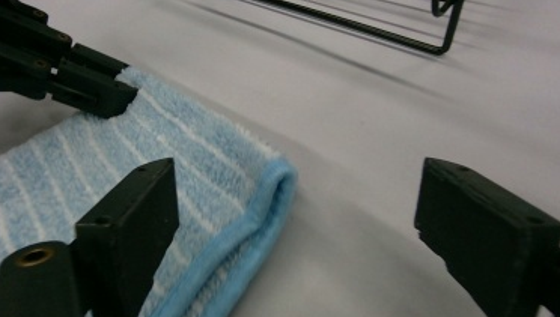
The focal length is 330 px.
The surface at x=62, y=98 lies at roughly 17 centimeters from the camera.
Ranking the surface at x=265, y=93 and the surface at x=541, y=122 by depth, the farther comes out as the surface at x=265, y=93.
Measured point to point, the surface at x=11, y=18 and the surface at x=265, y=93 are 14 centimeters apart.
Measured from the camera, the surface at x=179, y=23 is 25 centimeters away.
